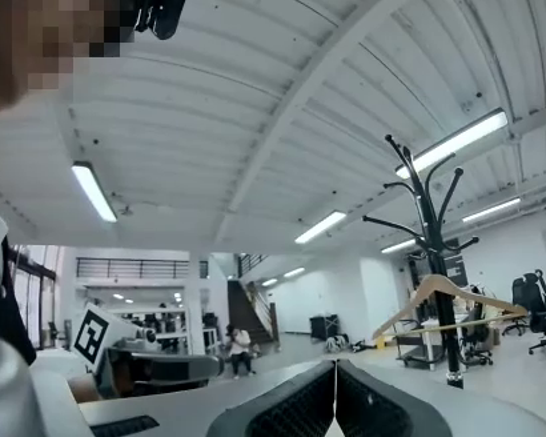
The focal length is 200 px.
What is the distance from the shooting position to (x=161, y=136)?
202.6 centimetres

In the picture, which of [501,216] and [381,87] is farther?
[501,216]

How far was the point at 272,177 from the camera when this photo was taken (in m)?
2.718

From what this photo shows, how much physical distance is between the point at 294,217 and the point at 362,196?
4.235ft

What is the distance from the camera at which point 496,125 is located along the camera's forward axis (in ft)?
3.388

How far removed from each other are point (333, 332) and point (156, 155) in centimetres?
526.1

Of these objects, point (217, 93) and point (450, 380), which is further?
point (217, 93)

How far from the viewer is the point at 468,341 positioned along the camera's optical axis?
1560 mm

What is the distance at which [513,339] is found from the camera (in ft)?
4.781

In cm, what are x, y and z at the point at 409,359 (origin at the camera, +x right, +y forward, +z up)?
(200.3, 210.4, -212.4)

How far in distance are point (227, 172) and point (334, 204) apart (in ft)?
5.783

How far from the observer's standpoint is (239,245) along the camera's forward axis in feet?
14.854

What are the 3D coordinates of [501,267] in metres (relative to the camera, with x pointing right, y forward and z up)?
(5.268, 2.711, -0.853)

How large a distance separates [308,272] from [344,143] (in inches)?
168.07

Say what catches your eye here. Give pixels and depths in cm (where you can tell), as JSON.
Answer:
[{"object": "rack", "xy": [432, 225], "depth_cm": 47.7}, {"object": "hanger", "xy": [442, 296]}]

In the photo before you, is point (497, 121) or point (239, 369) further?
point (239, 369)

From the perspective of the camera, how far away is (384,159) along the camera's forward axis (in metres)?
2.255

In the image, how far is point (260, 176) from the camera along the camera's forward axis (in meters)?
2.688
